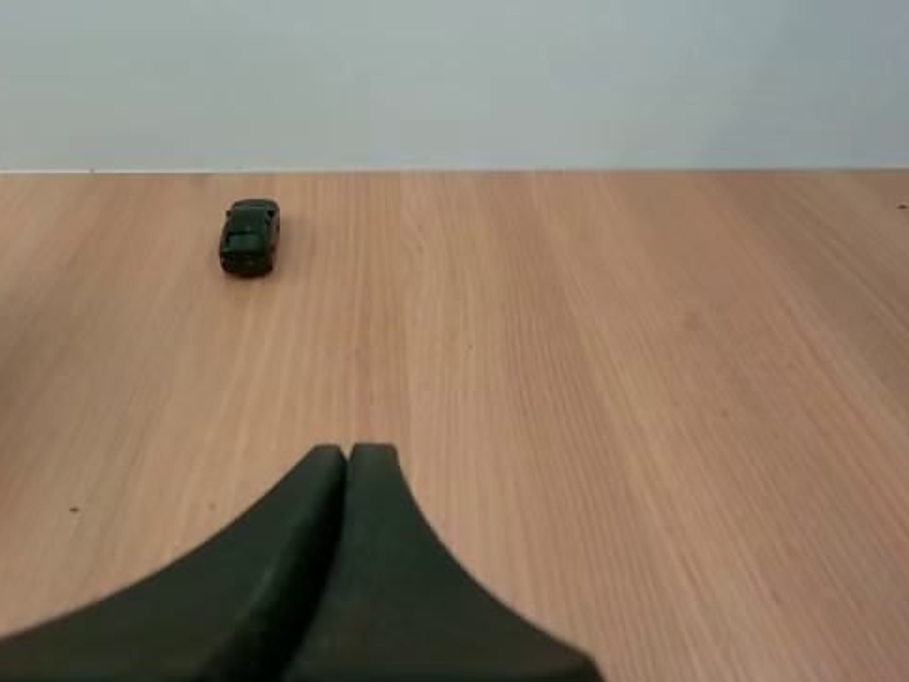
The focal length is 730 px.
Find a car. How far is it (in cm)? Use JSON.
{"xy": [246, 235], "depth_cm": 38.0}
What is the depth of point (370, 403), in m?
0.310
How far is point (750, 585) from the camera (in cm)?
24.3
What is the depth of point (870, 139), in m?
0.499
